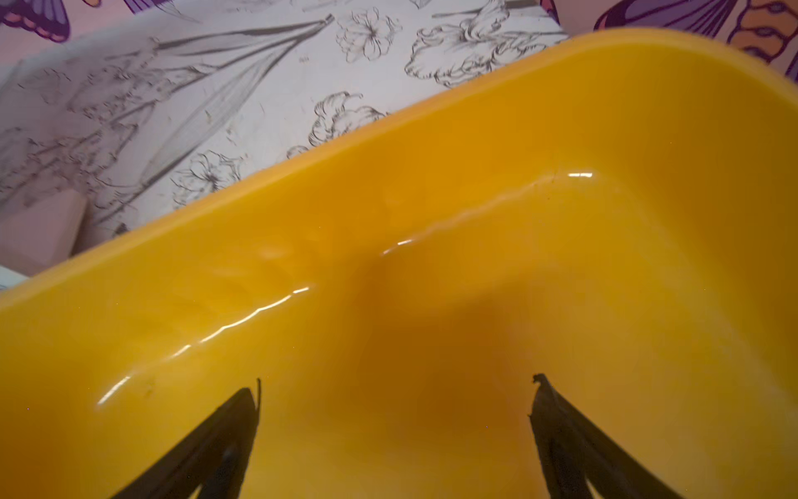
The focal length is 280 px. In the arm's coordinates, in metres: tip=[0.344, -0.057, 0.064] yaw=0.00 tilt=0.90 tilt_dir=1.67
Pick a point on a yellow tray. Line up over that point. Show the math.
Yellow tray: pixel (432, 216)
Where the gripper would land: (404, 398)
Offset right in the picture ≈ 0.018 m
Offset up in the picture ≈ 0.088 m
Picture right, in the arm's axes = (cos(yaw), sin(yaw)) = (cos(0.00), sin(0.00)) = (1.000, 0.000)
Picture up, in the arm's axes = (-sin(yaw), cos(yaw)) = (0.000, 1.000)
Move = offset right * picture right + offset up * picture up = 0.018 * (1.000, 0.000) + 0.088 * (0.000, 1.000) = (0.018, 0.088) m
Goal = tip + move = (0.344, -0.057) + (0.018, 0.088) = (0.362, 0.031) m
Distance to move = sqrt(0.018^2 + 0.088^2) = 0.090 m
Lined up already (within 0.02 m)? 0.090 >= 0.02, so no
